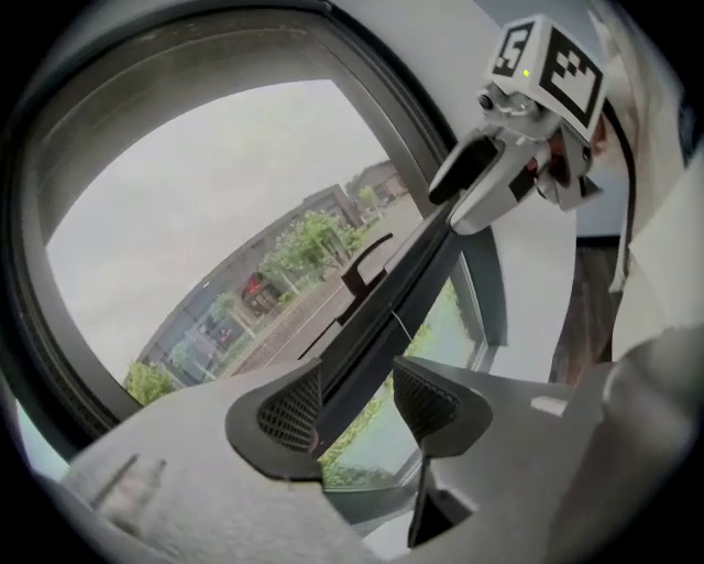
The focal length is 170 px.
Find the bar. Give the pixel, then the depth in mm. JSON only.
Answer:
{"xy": [374, 313], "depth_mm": 214}

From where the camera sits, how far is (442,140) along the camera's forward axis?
315mm

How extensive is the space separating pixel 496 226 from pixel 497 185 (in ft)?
1.467

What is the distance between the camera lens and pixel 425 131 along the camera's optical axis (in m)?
0.304

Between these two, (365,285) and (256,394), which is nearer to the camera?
(256,394)

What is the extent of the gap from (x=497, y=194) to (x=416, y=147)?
36.8 cm

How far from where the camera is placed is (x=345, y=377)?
18.8 centimetres

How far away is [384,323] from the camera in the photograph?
0.221 m

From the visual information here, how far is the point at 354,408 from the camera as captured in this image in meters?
0.190

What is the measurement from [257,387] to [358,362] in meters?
0.172

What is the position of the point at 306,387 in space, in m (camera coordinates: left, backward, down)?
(0.022, -0.066, 0.050)

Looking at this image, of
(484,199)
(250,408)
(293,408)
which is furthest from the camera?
(484,199)

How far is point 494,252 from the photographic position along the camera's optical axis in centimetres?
44.4

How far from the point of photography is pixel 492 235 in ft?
1.360

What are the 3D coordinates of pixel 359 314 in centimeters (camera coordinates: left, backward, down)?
(-0.6, -20.3, 4.7)

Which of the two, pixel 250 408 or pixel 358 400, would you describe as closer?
pixel 250 408

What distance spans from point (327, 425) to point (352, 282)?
199 millimetres

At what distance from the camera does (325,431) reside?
16.5cm
